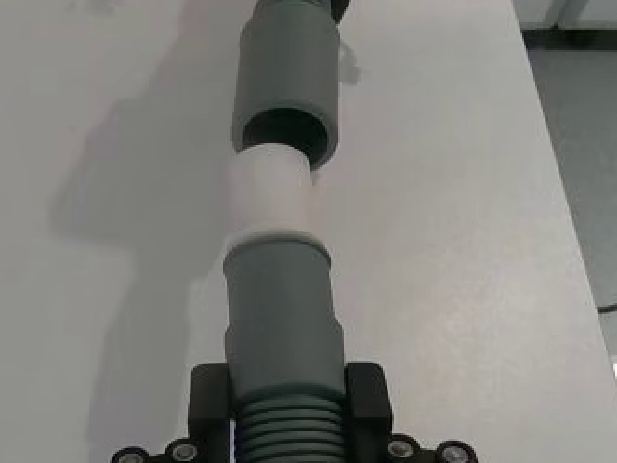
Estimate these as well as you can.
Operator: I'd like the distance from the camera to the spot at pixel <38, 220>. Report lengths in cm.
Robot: 29.4 centimetres
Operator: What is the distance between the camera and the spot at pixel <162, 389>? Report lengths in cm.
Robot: 26.2 centimetres
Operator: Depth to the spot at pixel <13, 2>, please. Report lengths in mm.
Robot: 354 millimetres
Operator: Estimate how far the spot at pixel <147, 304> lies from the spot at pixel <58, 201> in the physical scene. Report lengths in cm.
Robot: 6.1 centimetres
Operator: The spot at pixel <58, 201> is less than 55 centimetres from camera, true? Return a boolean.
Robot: true
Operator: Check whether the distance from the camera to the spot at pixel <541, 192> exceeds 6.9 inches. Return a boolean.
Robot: true
